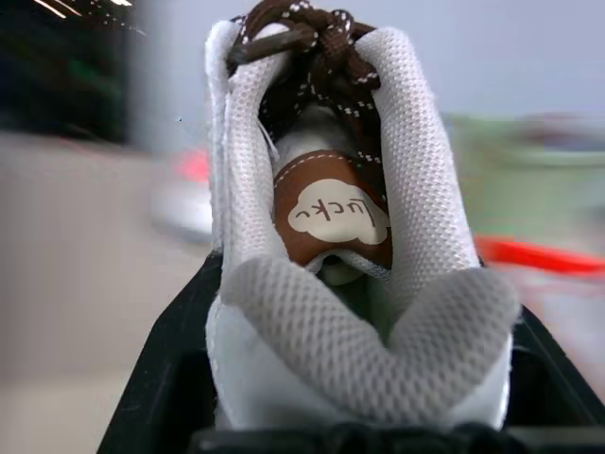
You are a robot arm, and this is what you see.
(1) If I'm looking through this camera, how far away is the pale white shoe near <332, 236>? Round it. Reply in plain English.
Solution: Measured from the camera, the pale white shoe near <332, 236> is 0.08 m away.
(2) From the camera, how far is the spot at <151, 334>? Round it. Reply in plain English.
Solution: From the viewpoint of this photo, the spot at <151, 334> is 0.06 m away.
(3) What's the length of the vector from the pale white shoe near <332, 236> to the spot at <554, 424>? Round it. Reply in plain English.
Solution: As the crow flies, the pale white shoe near <332, 236> to the spot at <554, 424> is 0.05 m.
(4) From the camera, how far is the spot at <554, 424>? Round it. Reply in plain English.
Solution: The camera sees the spot at <554, 424> at a depth of 0.06 m.
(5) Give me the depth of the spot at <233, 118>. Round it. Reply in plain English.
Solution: The spot at <233, 118> sits 0.07 m from the camera.
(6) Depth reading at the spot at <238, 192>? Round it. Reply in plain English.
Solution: The spot at <238, 192> sits 0.07 m from the camera.
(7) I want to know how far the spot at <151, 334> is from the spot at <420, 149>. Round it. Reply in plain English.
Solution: From the spot at <151, 334> to the spot at <420, 149> it is 0.06 m.
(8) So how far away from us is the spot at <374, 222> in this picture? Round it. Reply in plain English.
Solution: The distance between the lens and the spot at <374, 222> is 0.08 m.
